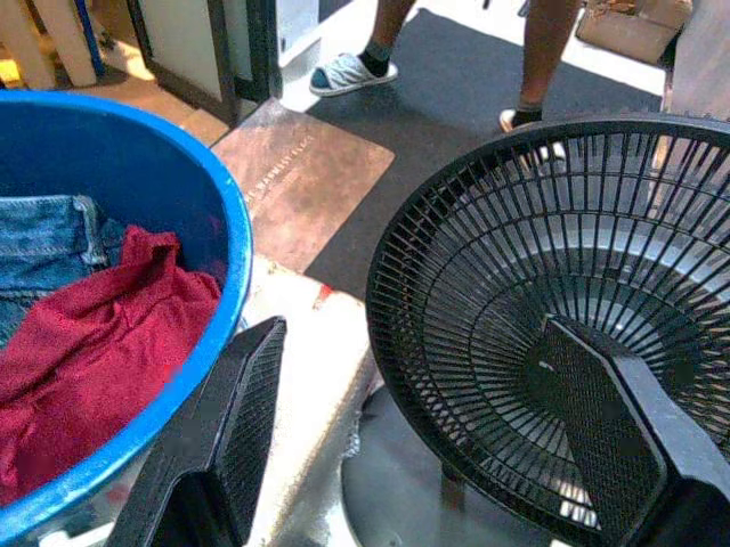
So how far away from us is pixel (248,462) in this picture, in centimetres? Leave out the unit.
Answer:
8.3
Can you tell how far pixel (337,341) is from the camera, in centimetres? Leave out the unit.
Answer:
60.4
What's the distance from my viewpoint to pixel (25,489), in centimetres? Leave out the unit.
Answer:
33.4
